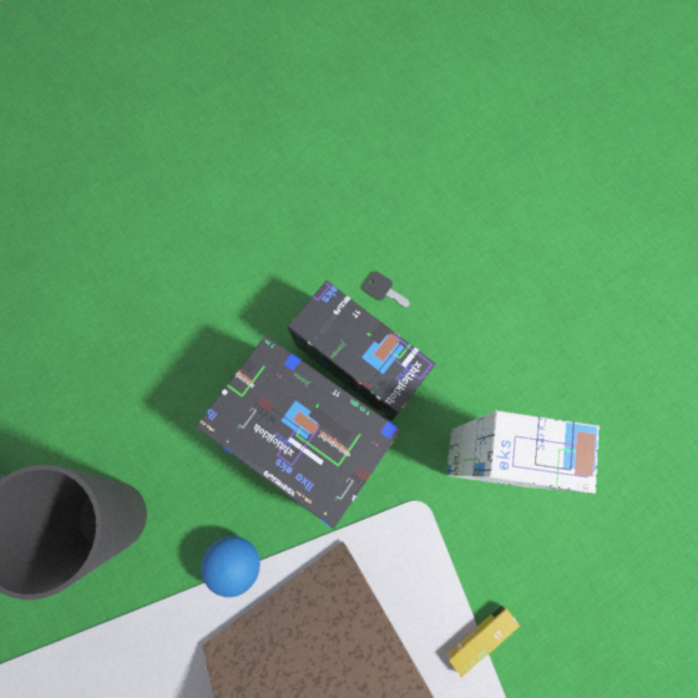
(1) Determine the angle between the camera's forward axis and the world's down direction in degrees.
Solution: 12
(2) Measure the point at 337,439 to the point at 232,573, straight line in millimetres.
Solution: 124
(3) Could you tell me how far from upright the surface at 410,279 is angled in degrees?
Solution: 90
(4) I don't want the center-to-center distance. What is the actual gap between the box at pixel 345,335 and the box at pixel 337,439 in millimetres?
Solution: 10
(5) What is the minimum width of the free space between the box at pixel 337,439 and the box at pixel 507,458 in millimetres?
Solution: 46
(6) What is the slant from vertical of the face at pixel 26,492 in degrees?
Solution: 6
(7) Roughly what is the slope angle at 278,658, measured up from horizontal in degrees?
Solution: 46
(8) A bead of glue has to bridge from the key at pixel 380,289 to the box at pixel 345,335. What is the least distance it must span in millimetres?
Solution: 28
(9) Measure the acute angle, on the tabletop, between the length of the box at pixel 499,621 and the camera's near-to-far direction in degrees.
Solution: 52
